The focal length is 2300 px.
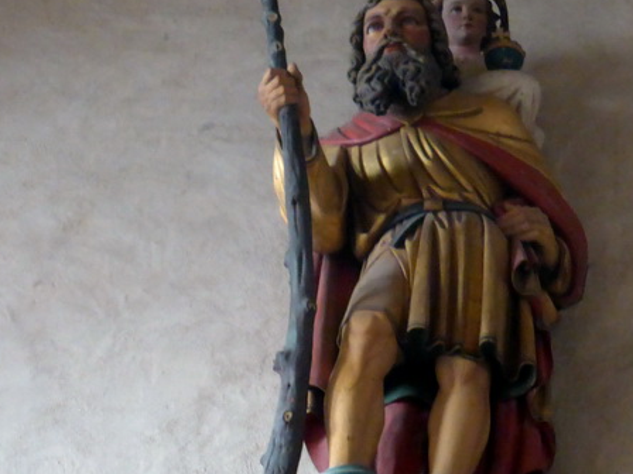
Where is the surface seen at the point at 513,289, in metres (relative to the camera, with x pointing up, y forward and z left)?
(-0.14, 5.98, -0.51)

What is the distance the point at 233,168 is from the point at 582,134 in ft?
3.46

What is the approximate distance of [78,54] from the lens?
7.35 meters

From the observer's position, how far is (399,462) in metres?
5.70

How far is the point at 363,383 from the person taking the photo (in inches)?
222

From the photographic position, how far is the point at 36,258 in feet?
22.2

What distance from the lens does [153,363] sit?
640 centimetres

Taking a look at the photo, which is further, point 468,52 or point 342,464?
point 468,52

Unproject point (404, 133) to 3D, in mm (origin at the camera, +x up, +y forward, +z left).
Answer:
(282, 6232, -240)

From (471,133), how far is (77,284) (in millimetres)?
1258

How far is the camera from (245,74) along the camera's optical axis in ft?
23.6

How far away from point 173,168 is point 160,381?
0.85 m

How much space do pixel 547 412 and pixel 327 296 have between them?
654mm

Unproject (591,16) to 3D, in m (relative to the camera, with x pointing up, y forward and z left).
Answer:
(0.69, 7.17, -0.86)

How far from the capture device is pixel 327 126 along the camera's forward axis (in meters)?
7.00

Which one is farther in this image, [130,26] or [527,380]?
[130,26]

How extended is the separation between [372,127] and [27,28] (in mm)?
1641

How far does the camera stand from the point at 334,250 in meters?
6.10

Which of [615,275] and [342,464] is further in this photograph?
[615,275]

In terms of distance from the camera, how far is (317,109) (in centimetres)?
706

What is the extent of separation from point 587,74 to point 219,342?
1.47 meters
